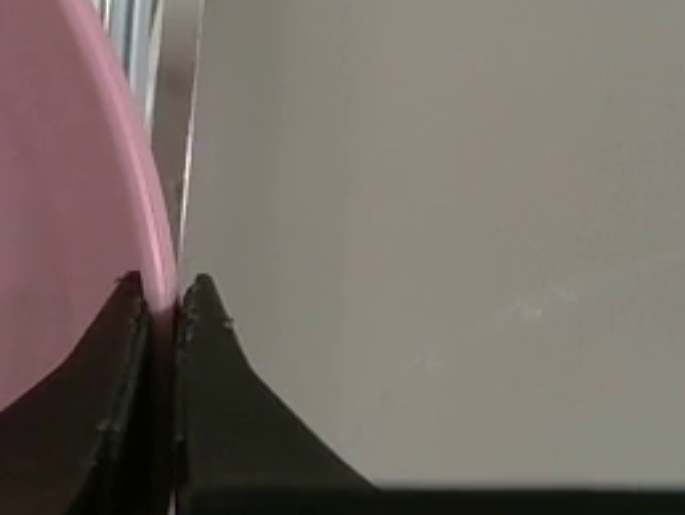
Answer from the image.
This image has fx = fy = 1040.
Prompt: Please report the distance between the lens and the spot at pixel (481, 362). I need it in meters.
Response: 0.429

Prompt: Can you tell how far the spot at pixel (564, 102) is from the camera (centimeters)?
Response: 40.0

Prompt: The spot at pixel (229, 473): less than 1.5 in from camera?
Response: no

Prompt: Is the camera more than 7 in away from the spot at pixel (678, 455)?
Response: yes

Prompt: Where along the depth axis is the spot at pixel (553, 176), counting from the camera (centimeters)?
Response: 40.6

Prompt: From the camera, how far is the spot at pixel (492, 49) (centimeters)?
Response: 41.4

